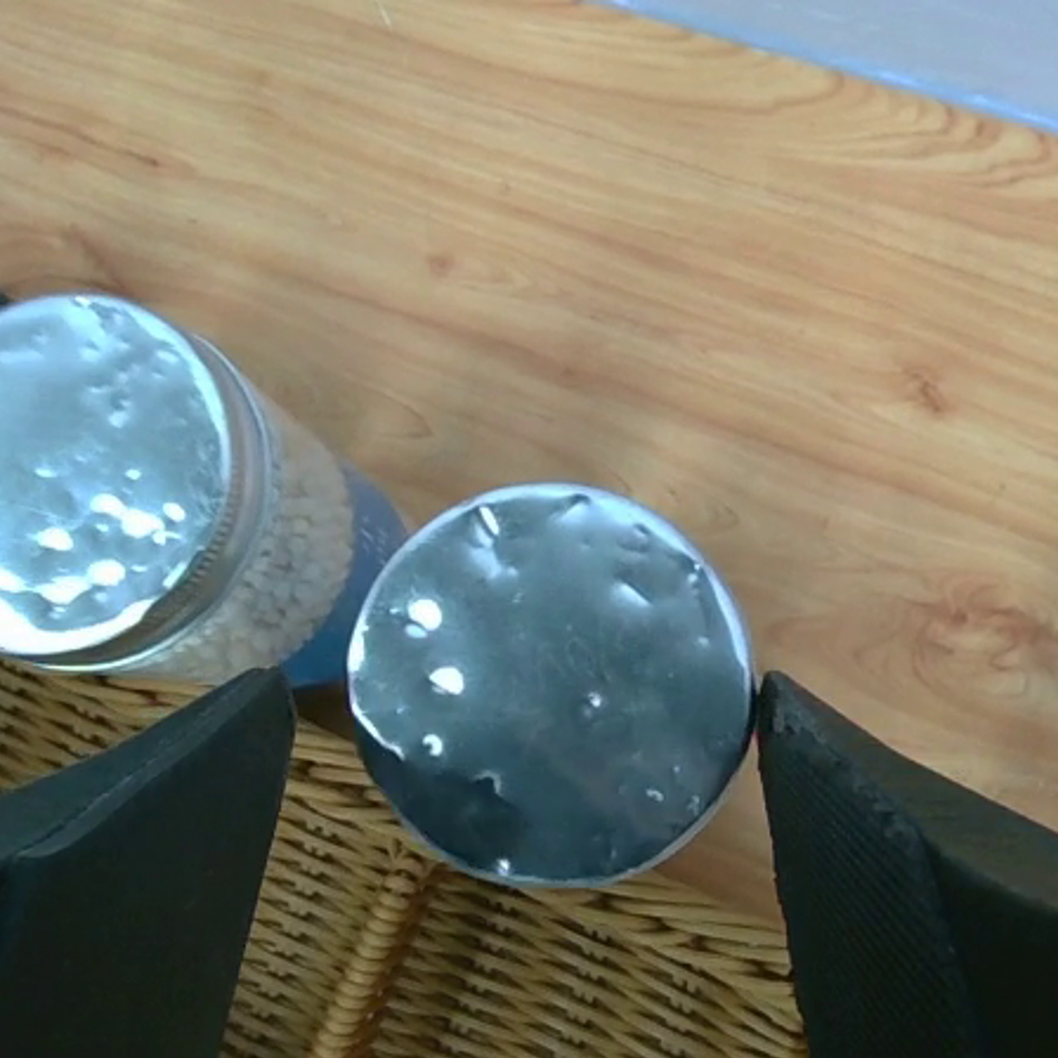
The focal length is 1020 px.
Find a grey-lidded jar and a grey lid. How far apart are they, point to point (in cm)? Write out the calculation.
Grey-lidded jar: at (133, 532), depth ≈ 14.8 cm
Grey lid: at (57, 466), depth ≈ 15.1 cm
Offset in the image plane ≈ 1.6 cm
Depth offset = 15.1 − 14.8 = 0.3 cm
Straight-line distance = √(offset in the image plane² + depth offset²) = √(1.6² + 0.3²) = 1.6 cm
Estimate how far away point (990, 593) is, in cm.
28.1
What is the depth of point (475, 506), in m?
0.15
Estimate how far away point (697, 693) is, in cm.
13.6
